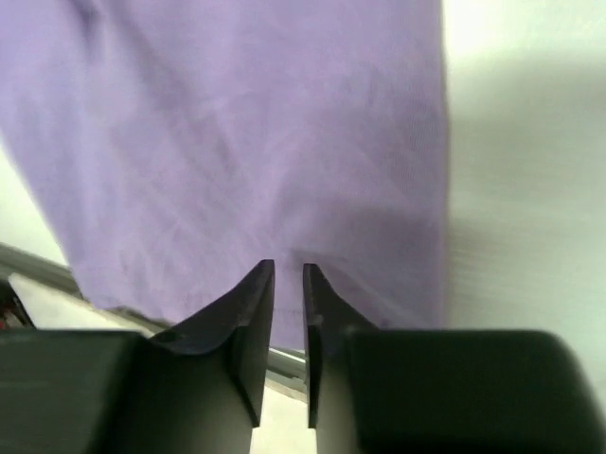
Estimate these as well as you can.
To center on the lavender cloth near x=237, y=142, the arm must translate left.
Only counting the approach direction, the lavender cloth near x=237, y=142 is forward of the fingertip plane by 0.05 metres.
